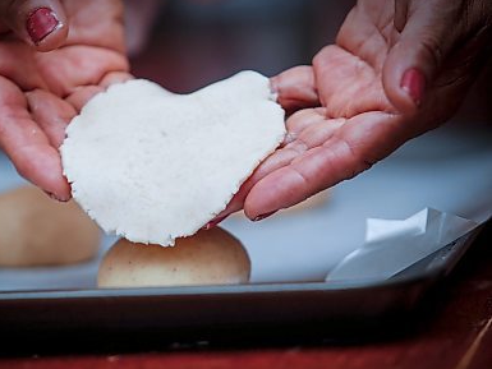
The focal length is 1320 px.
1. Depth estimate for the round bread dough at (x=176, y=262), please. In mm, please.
~539 millimetres
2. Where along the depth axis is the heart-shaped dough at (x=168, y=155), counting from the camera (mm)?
~543 millimetres
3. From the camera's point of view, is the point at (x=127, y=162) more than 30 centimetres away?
yes
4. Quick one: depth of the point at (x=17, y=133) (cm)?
~56.4 centimetres
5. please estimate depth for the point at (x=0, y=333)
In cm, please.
~48.3 centimetres
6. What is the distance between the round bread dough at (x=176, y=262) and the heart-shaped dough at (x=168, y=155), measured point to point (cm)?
~4.4 centimetres
